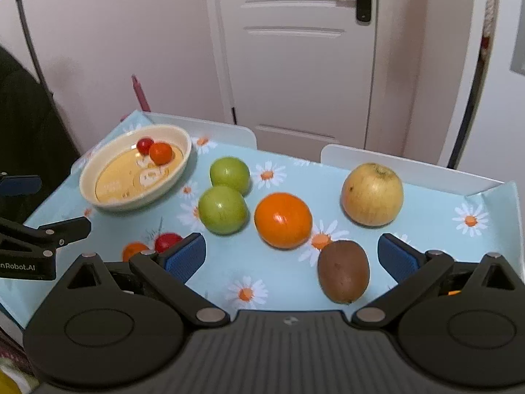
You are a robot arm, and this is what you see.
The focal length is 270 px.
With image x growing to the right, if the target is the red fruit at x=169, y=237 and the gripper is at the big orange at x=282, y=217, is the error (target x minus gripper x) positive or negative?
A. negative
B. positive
A. negative
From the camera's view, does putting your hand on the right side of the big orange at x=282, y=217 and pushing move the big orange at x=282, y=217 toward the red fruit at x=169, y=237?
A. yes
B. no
A. yes
